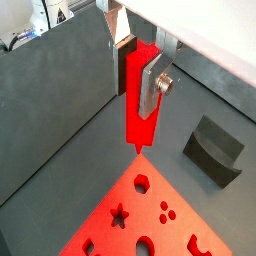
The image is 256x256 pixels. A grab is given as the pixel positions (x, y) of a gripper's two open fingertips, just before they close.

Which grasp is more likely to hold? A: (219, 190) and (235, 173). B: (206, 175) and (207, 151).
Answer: B

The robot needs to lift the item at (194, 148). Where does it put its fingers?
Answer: [[207, 175], [224, 161]]

